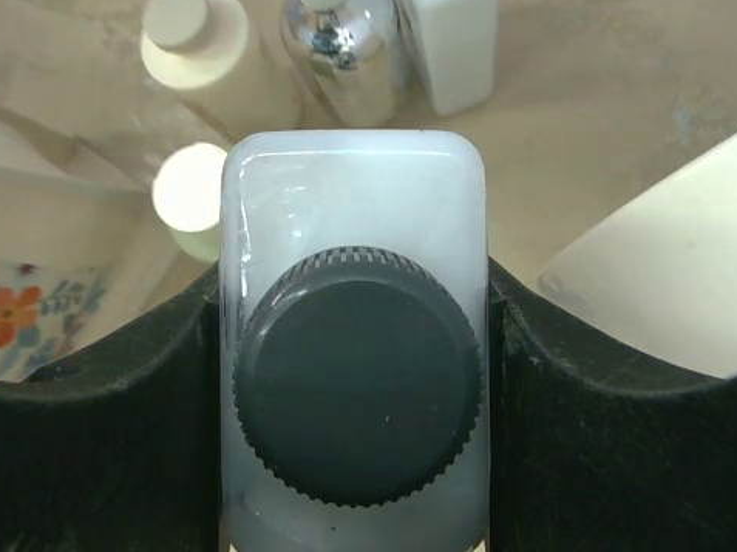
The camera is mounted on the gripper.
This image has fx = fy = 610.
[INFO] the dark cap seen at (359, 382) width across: 1.4in
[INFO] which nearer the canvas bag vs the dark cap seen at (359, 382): the dark cap
